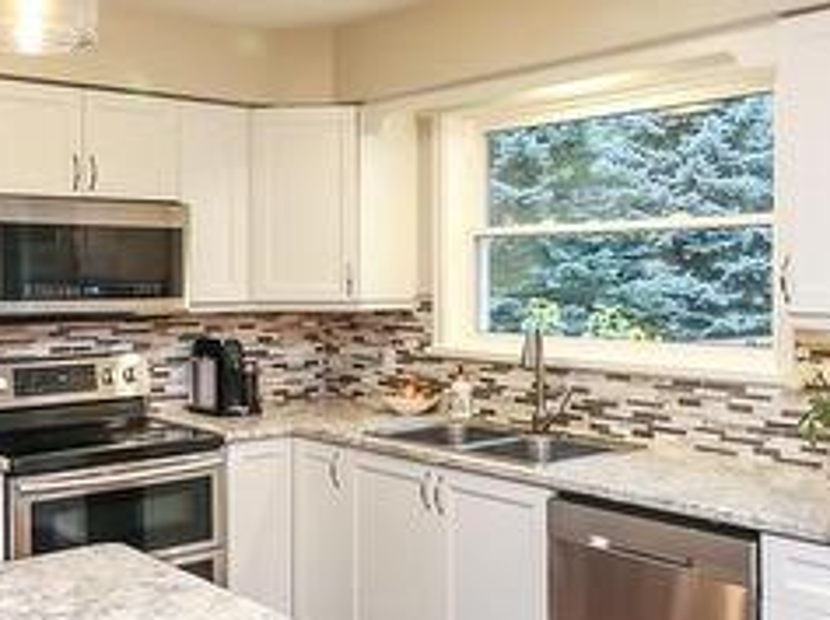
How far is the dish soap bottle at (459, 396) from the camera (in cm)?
374.4
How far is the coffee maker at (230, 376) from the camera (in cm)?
383.8
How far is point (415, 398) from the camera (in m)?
3.824
